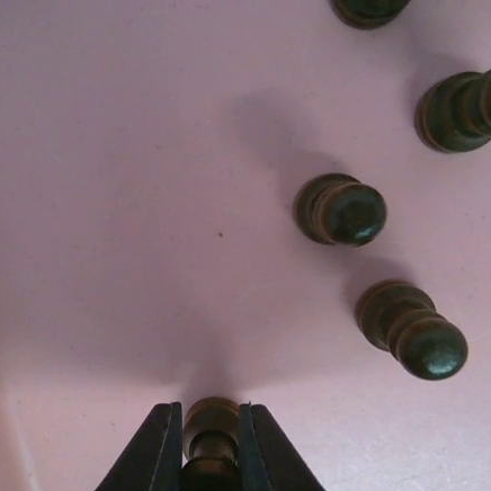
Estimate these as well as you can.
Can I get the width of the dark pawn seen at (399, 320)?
0.5 inches
